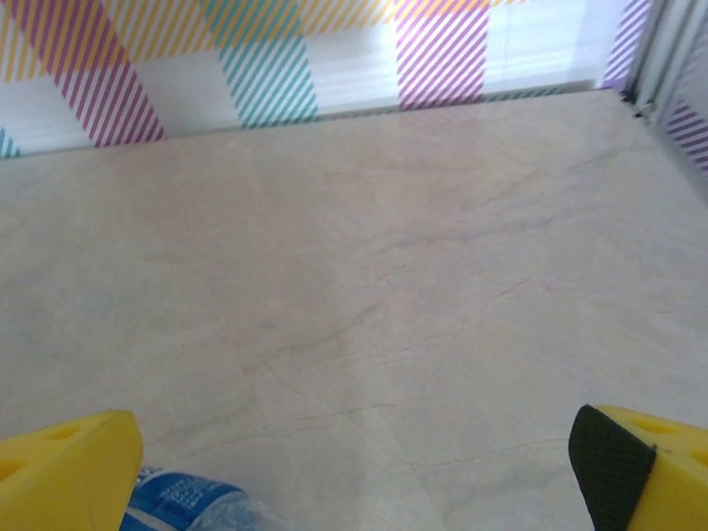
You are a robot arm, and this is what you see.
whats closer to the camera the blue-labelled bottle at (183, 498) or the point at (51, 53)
The blue-labelled bottle at (183, 498)

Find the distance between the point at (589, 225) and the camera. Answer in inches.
12.3 inches

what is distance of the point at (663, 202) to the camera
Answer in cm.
31.6 centimetres

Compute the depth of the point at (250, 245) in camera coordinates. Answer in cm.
34.4 centimetres

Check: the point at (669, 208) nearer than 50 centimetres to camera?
Yes

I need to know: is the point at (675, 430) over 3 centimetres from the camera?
Yes

